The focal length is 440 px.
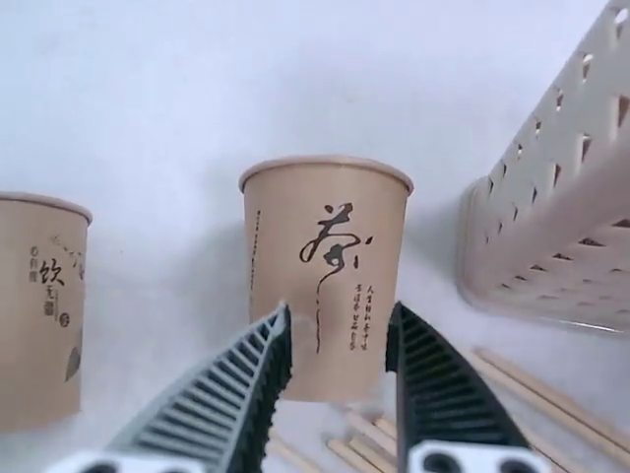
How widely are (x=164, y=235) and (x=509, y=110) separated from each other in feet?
0.650

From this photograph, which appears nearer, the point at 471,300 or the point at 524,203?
the point at 524,203

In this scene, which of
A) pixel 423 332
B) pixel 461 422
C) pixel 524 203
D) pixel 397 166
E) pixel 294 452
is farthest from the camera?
pixel 397 166

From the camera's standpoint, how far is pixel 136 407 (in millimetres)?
207

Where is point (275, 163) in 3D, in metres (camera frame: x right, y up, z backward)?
(-0.014, 0.027, -0.160)

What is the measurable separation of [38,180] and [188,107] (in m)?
0.090

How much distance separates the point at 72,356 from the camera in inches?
7.25

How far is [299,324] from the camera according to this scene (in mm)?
153

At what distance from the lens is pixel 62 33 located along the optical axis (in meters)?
0.275

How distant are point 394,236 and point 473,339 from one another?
0.261 feet

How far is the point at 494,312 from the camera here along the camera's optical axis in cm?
21.3

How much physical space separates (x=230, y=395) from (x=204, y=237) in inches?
5.71

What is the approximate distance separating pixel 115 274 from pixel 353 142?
0.143m

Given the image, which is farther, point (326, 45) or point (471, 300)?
point (326, 45)

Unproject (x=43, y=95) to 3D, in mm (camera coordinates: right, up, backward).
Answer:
(-157, 83, -261)

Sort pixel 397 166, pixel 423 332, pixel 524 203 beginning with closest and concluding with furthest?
pixel 423 332 < pixel 524 203 < pixel 397 166

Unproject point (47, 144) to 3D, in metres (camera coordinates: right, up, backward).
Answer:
(-0.149, 0.052, -0.251)

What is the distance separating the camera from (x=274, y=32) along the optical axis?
268 millimetres

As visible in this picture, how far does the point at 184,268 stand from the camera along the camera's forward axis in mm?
226

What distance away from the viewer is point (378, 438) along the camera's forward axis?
19.6 cm

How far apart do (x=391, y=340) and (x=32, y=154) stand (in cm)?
23.0

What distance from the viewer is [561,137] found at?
0.431 feet

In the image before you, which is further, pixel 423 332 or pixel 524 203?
pixel 524 203
